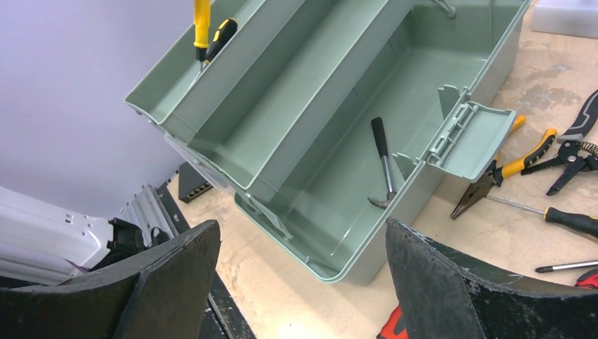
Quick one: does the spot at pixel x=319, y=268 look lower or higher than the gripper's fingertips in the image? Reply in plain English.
In the image, the spot at pixel x=319, y=268 appears lower than the gripper's fingertips.

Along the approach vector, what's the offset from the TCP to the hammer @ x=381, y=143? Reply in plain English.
Something like 28.2 cm.

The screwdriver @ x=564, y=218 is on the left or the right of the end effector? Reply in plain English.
That's right.

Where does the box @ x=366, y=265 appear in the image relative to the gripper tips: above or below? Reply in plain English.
The box @ x=366, y=265 appears below the gripper tips in the image.

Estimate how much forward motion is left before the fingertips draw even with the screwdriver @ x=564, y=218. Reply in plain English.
That'd be 10.0 cm.

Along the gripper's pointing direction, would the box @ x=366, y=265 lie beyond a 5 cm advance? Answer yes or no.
Yes

